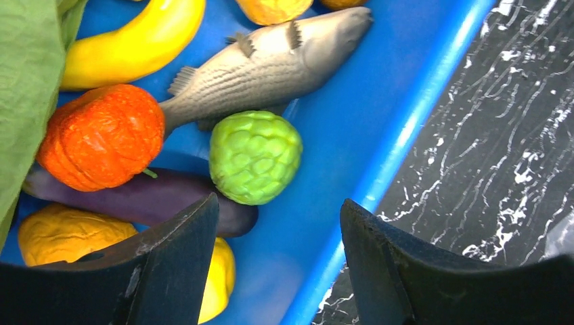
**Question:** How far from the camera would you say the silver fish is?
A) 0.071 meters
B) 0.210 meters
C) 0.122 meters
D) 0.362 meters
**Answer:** B

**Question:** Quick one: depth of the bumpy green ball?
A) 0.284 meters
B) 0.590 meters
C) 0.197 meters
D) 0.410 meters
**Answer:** C

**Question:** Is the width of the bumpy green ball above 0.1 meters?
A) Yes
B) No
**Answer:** B

